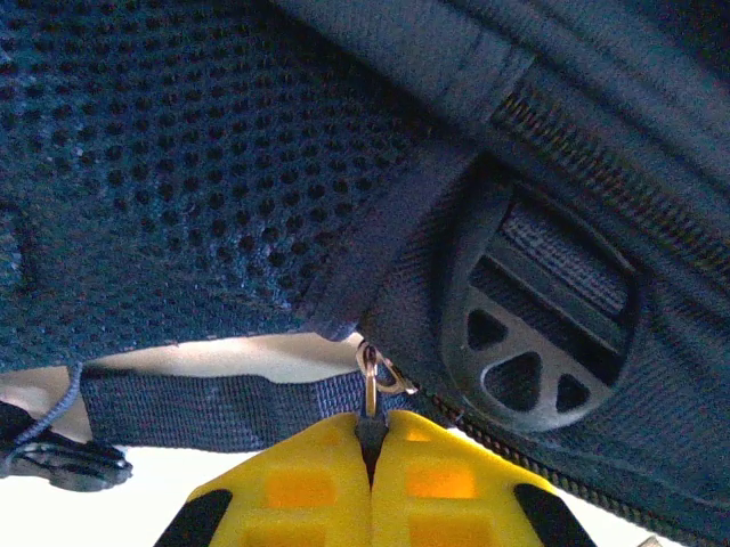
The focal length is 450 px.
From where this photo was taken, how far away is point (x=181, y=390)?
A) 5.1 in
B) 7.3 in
A
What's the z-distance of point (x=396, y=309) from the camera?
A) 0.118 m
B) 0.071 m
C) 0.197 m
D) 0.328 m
B
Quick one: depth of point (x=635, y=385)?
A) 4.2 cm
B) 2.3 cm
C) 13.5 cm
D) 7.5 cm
D
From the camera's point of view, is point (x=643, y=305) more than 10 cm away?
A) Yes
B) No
B
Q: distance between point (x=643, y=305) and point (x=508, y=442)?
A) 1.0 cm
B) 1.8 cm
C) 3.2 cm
C
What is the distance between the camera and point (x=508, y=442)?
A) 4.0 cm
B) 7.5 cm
B
